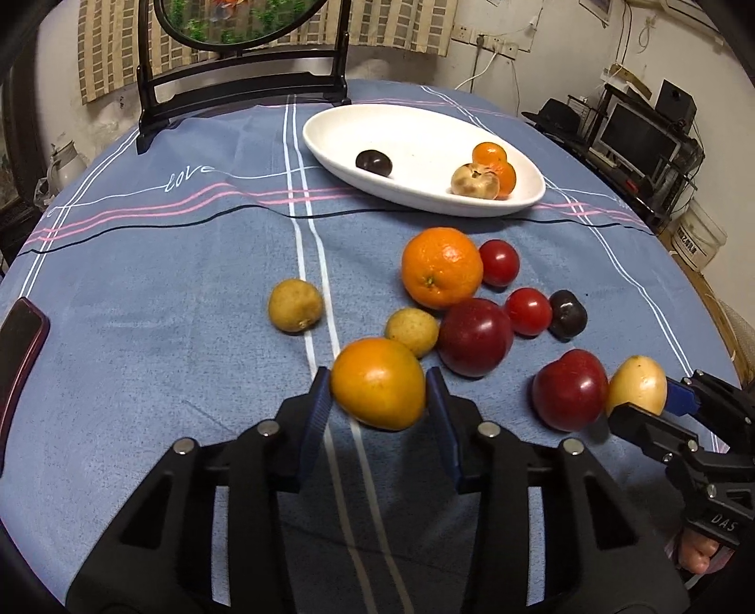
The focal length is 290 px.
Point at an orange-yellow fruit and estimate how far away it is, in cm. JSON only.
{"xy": [377, 382], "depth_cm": 10.3}
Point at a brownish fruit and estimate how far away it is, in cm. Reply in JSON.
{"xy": [473, 181], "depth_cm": 21.3}
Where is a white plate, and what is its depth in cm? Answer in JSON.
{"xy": [410, 127], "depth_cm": 33.3}
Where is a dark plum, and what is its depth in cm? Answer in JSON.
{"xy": [373, 162], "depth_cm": 21.7}
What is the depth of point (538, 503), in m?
0.098
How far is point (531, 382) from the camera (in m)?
0.142
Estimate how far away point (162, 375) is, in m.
0.115
